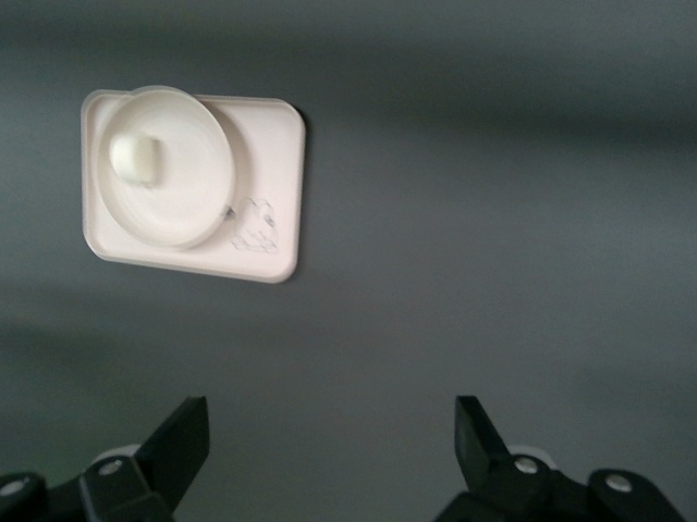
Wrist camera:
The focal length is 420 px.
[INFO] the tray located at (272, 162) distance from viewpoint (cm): 52
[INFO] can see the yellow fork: No.
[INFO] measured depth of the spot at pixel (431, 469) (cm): 55
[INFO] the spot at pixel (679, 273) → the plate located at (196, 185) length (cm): 58
